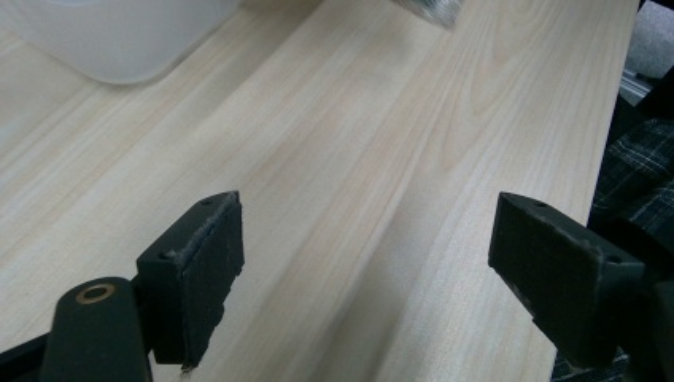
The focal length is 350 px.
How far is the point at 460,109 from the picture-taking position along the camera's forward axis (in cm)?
17.8

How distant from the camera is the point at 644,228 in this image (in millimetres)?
192

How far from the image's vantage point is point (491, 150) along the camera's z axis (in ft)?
0.558

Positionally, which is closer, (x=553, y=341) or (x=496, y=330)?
(x=553, y=341)

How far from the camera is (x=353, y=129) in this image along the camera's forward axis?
0.537ft

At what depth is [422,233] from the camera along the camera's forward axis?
0.482 feet

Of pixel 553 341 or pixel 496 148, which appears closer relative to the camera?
pixel 553 341

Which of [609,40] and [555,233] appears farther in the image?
[609,40]

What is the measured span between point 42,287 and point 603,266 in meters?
0.162

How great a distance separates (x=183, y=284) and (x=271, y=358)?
0.071 m

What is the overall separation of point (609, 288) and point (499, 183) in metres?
0.106

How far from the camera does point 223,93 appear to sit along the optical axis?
162mm

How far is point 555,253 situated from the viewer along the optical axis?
73 millimetres

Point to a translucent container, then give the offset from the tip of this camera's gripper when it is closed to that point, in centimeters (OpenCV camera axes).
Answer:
(120, 37), offset (-9.8, -6.9, 2.6)

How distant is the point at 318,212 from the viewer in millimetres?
144

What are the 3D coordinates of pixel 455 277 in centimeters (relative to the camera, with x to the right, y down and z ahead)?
(4.9, 3.6, 14.1)

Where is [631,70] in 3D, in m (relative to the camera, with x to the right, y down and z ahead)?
(1.141, -0.459, 1.314)

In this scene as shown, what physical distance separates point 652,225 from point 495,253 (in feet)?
0.550
